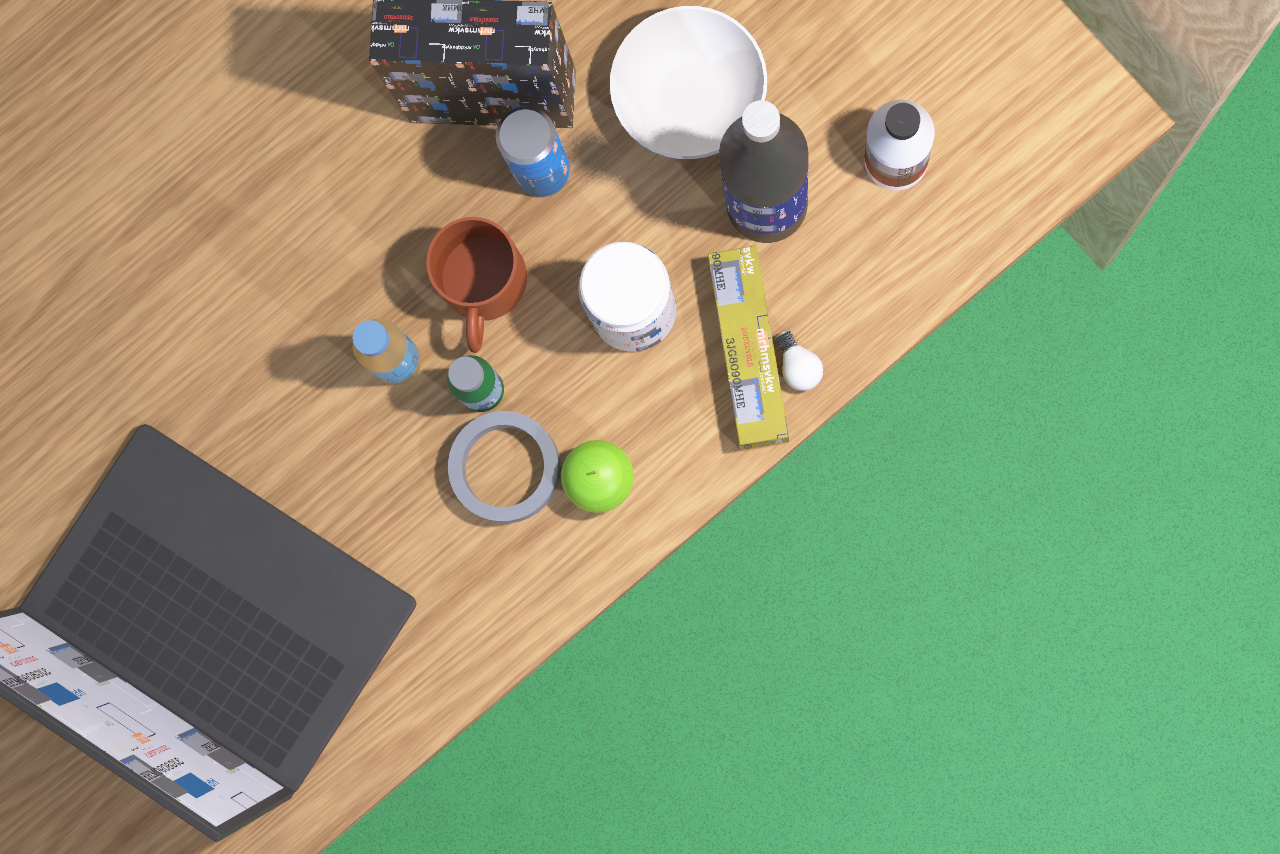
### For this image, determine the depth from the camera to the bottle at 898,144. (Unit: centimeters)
~195 cm

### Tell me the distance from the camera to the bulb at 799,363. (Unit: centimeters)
~202 cm

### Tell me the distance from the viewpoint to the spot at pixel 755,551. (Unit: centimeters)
~285 cm

